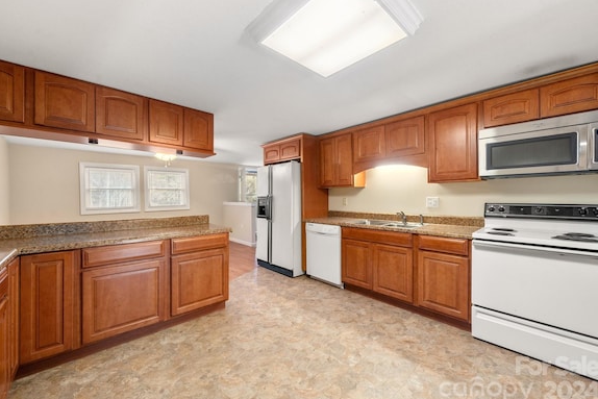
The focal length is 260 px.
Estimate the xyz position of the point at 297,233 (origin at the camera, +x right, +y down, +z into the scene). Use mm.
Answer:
(-35, 515, 3888)

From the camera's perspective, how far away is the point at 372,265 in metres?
3.04

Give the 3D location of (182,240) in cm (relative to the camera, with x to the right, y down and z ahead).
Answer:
(-110, 38, 239)

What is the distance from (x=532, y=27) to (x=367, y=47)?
93 centimetres

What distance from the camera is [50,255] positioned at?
1.74 m

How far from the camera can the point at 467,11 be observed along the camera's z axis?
1361 mm

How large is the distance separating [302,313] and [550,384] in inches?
73.0

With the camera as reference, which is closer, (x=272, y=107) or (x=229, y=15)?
(x=229, y=15)

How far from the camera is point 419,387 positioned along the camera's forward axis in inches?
66.4

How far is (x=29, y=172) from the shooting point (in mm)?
4577

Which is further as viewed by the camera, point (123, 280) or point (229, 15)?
point (123, 280)

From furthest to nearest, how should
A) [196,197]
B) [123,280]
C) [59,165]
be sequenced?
1. [196,197]
2. [59,165]
3. [123,280]

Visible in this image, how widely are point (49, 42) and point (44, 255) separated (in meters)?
1.40

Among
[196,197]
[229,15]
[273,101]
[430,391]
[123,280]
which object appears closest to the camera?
[229,15]

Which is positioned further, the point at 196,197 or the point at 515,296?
the point at 196,197

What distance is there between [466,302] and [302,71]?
7.91 feet

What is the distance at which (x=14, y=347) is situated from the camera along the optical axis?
5.07 ft

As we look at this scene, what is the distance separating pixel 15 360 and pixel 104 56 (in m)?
2.05

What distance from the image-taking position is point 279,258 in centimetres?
403

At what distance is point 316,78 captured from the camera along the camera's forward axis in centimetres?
210

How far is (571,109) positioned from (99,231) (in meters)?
4.09

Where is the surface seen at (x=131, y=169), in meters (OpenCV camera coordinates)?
(-3.81, -0.69, 5.70)

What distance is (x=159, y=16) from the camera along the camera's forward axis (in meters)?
1.33
